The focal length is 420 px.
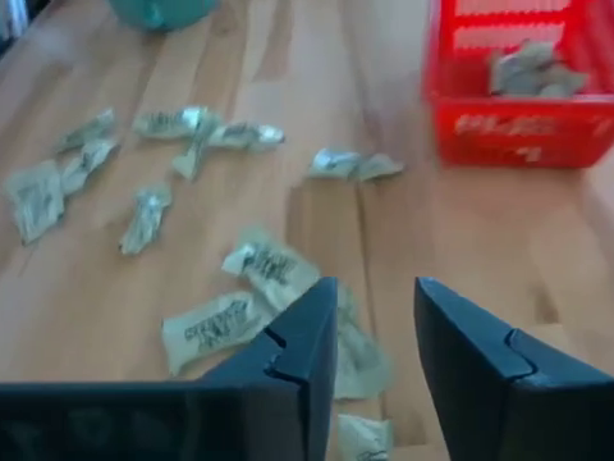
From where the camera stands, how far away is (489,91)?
0.932 feet

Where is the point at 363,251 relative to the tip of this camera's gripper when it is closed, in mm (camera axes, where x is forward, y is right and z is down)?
(120, 11, -6)

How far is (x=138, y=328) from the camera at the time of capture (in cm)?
22.8

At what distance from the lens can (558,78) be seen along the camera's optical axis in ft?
0.860

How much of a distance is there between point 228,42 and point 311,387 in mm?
405

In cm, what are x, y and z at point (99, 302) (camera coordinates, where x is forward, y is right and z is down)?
(24.3, -11.5, 4.0)

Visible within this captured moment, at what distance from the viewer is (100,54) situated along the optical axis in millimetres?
439

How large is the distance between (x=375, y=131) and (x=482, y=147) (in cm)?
8.0

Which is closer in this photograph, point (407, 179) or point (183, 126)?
point (407, 179)

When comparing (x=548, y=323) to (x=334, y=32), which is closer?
(x=548, y=323)

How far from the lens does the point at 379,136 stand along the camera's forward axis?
282mm

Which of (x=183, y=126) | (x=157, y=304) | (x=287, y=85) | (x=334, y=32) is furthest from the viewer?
(x=334, y=32)

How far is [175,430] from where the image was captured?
3.6 centimetres

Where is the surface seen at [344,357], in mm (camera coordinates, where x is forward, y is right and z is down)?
(191, 18, 59)

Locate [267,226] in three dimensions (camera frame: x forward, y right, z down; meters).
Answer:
(0.253, -0.023, -0.003)

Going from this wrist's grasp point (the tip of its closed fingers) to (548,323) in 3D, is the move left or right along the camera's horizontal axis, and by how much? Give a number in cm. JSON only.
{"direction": "right", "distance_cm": 9.0}

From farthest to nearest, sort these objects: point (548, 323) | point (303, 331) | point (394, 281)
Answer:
point (394, 281), point (548, 323), point (303, 331)

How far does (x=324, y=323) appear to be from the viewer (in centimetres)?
7.7

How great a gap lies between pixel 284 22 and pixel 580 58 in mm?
267

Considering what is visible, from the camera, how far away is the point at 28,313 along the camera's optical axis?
249 mm

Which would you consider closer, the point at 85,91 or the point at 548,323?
the point at 548,323

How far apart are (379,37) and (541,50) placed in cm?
14.4

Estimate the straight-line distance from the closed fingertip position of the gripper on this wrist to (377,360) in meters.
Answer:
0.092

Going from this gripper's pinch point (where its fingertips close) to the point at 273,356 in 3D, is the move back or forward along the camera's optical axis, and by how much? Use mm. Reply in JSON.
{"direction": "back", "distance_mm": 43}

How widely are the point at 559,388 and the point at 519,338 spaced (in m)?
0.022

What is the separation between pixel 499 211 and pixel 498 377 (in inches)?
7.28

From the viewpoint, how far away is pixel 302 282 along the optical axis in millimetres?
220
